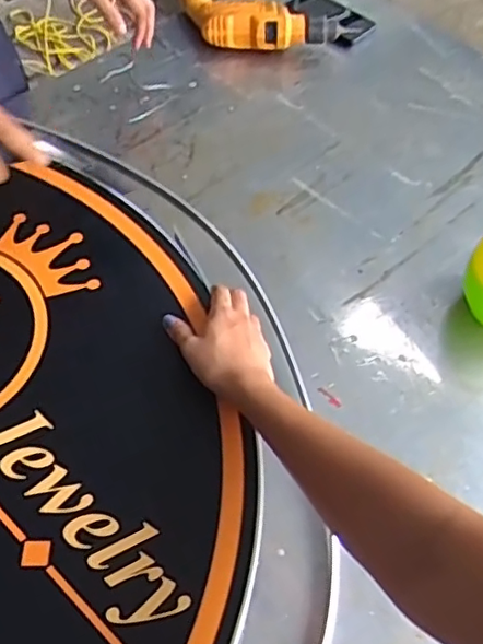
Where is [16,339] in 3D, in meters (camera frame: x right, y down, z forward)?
(-0.215, 0.019, 0.643)

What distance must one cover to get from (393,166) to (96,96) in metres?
0.505

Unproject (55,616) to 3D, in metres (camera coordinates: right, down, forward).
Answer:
(-0.144, 0.226, 0.482)

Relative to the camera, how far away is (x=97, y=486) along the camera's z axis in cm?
54.7

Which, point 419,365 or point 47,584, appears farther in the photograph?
point 419,365

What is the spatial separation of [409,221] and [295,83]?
0.397m

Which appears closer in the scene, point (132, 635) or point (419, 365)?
point (132, 635)

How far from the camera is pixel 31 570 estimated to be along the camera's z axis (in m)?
0.502

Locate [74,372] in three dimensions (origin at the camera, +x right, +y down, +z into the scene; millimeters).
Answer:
(-155, 48, 618)

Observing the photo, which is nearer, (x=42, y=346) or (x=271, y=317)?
(x=42, y=346)

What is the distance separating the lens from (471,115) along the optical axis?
1.195 m

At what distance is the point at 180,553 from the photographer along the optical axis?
1.672ft

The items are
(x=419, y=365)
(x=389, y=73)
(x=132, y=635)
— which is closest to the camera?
(x=132, y=635)

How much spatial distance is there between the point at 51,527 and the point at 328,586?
0.955 ft

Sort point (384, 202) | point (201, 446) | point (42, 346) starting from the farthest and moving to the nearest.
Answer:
point (384, 202) > point (42, 346) > point (201, 446)

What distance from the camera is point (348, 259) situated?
0.969 metres

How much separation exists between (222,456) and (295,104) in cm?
82.3

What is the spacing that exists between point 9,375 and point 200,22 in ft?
2.871

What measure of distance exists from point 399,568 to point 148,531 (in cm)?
22.8

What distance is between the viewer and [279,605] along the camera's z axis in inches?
24.96

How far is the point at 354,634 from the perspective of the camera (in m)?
0.608

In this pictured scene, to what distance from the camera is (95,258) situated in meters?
0.713

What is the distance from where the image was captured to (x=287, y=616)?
0.627m
